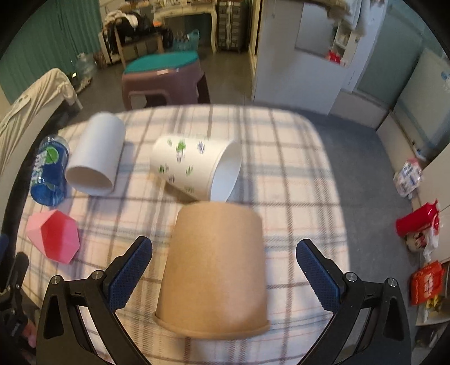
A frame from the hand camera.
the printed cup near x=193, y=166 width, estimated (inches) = 2
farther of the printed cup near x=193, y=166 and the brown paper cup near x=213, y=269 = printed cup
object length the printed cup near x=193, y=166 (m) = 0.10
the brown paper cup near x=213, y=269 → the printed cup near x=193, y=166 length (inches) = 3
